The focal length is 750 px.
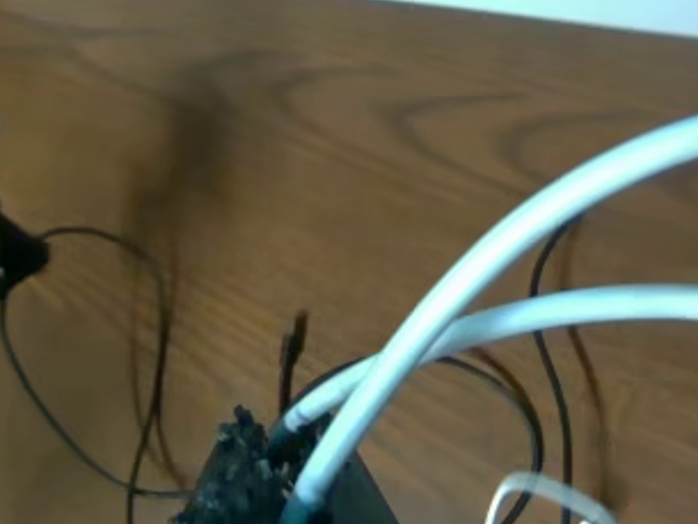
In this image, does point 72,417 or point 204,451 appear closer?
point 204,451

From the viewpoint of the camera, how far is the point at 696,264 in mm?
480

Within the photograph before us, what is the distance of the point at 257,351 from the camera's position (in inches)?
21.93

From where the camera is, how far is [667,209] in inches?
19.55

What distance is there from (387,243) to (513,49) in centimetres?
17.7

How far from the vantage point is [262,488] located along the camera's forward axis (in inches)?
2.93

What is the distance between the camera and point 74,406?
594 millimetres

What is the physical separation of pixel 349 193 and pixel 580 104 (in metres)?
0.18

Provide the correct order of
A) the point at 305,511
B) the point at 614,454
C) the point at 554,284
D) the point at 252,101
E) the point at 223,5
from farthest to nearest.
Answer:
the point at 223,5, the point at 252,101, the point at 554,284, the point at 614,454, the point at 305,511

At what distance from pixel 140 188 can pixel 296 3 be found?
21.9 cm

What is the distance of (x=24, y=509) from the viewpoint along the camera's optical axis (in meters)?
0.58

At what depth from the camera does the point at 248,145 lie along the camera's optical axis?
622 millimetres

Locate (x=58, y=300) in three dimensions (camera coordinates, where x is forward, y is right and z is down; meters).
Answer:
(0.635, -0.257, 0.035)

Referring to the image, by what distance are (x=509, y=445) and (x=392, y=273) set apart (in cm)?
13.9

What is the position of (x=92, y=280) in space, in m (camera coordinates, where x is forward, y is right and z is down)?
(0.630, -0.224, 0.016)

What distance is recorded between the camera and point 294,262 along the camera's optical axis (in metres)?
0.57

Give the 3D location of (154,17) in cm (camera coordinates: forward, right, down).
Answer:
(71.3, -19.5, -24.5)

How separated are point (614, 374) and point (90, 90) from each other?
53.4 cm

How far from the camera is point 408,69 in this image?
0.59 meters

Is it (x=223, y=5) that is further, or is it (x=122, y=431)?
(x=223, y=5)

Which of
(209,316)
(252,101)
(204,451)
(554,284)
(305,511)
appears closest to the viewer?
(305,511)

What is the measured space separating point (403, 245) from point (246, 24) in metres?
0.28

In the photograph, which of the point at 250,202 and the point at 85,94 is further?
the point at 85,94
